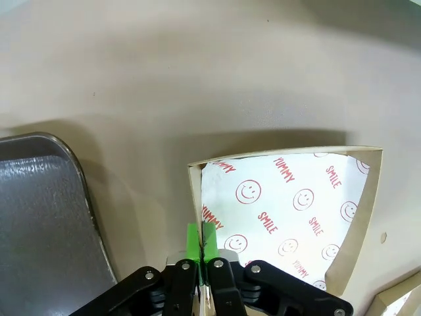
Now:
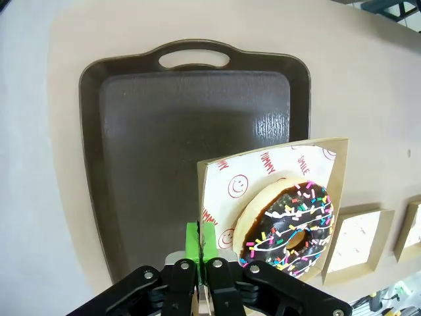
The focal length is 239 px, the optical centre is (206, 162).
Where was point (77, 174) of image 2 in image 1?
out of view
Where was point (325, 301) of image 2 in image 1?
on the gripper
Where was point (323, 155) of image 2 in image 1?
moved
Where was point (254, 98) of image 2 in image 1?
[37, 201]
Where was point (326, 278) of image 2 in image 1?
out of view
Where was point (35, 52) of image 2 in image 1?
out of view
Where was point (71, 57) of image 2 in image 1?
out of view
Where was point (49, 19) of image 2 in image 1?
out of view
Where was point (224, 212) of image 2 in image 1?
moved
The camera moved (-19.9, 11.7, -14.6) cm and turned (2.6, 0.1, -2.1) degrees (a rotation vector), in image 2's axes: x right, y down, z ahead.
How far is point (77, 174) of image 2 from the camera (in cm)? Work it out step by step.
Match in image 1: out of view, so can't triangulate
Depth by eye: about 31.0 cm
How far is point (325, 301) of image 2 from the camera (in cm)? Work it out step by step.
Match in image 1: it moves with the camera, so can't triangulate
Depth by eye: about 7.0 cm
